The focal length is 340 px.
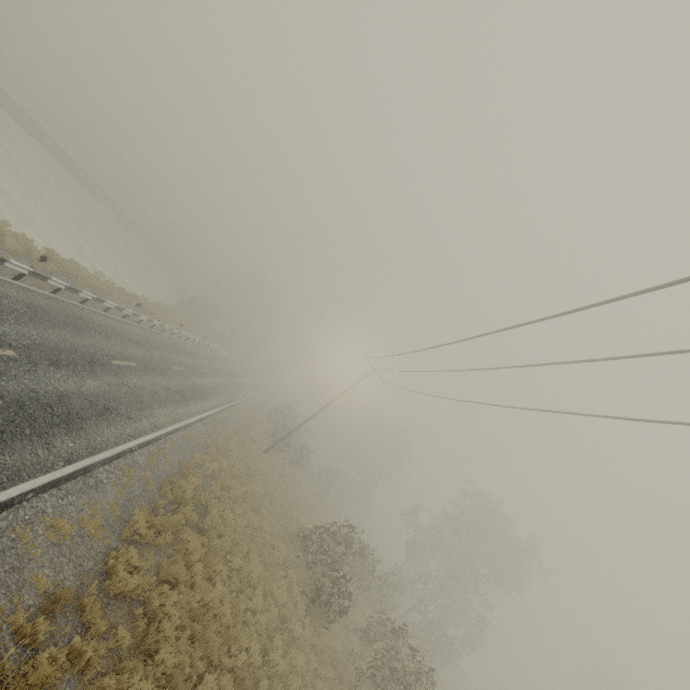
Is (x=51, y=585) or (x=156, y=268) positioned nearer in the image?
(x=51, y=585)

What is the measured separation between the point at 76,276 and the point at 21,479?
50.9 feet

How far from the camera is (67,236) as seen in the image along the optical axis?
2491 cm

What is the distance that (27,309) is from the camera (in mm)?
11703

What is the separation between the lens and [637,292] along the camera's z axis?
530 centimetres

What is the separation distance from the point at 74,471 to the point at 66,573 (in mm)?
2607

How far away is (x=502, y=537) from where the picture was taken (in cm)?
3044

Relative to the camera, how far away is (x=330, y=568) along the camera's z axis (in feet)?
54.2

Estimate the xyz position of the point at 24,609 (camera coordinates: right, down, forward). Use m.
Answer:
(-5.36, 4.42, 5.77)

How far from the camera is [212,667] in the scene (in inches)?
339

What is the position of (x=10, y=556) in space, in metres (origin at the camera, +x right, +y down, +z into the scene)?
(-5.95, 3.77, 6.14)

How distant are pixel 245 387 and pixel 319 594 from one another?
3224 centimetres

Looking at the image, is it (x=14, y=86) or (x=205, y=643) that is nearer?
(x=205, y=643)

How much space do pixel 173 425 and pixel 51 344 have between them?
20.3ft

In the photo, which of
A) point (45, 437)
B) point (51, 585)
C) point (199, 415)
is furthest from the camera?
point (199, 415)

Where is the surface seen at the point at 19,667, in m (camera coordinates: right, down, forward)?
(-4.89, 4.86, 5.20)

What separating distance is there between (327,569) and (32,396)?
51.5 feet

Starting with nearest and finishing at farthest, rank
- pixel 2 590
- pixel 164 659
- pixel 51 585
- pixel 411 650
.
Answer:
pixel 2 590 → pixel 51 585 → pixel 164 659 → pixel 411 650

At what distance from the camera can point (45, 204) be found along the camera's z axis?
25.9 meters

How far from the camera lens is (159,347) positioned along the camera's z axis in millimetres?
22453

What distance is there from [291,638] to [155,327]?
2219cm

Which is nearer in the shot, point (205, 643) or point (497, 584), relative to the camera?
point (205, 643)
